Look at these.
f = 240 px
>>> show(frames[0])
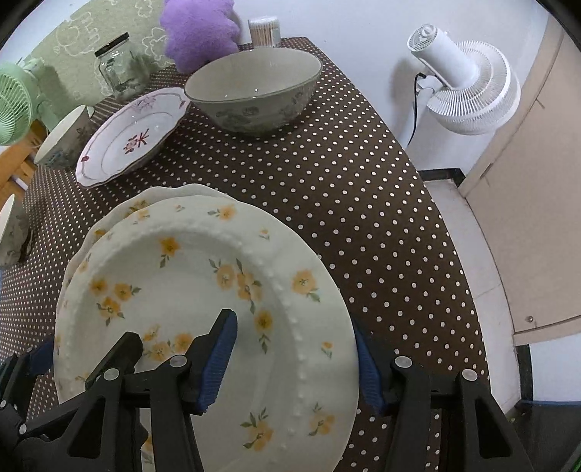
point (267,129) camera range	7.6 inches
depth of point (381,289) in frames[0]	6.0 inches
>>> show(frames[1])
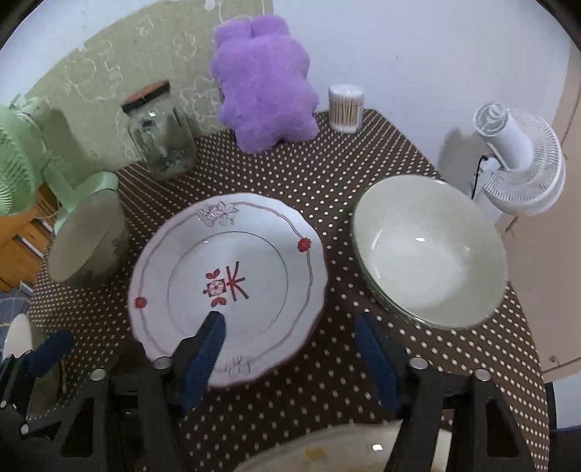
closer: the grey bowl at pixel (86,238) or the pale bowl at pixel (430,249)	the pale bowl
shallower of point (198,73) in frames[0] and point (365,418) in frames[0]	point (365,418) in frames[0]
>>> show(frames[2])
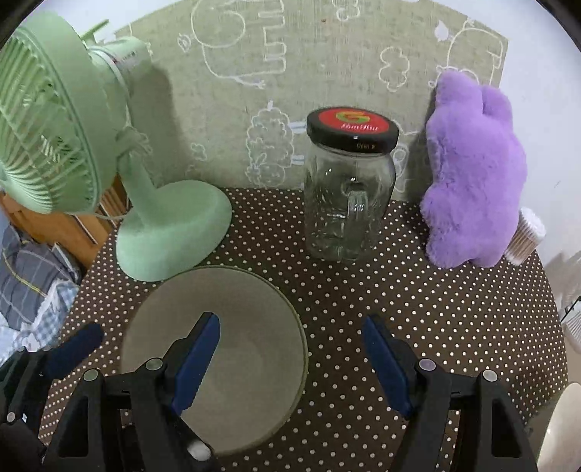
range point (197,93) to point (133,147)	4.4 inches
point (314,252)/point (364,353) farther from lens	point (314,252)
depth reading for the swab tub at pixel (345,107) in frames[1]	12.1 inches
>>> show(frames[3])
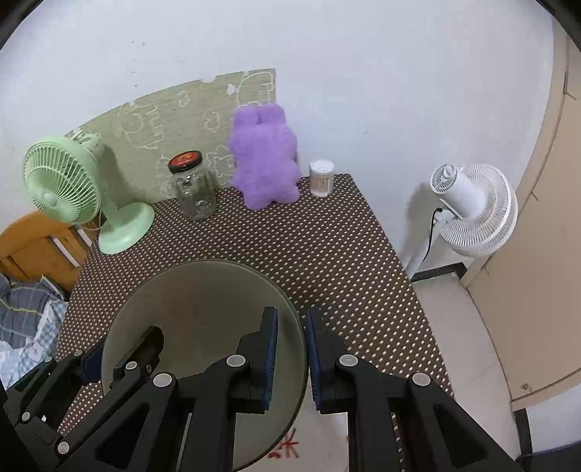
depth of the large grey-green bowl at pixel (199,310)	5.4 inches
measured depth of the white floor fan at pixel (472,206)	19.1 inches
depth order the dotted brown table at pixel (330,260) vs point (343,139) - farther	point (343,139)
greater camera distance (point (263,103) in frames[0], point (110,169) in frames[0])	point (110,169) in frames[0]
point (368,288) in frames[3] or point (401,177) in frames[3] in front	point (368,288) in frames[3]
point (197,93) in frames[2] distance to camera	9.5 inches
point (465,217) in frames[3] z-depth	20.6 inches
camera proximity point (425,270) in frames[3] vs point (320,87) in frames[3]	point (320,87) in frames[3]
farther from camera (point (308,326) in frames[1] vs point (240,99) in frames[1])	point (240,99) in frames[1]
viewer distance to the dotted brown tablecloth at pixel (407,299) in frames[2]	8.2 inches
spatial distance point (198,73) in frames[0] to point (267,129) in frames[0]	4.0 inches
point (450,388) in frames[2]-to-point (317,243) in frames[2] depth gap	6.9 inches
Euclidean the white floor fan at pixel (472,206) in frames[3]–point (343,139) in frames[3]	15.1 inches
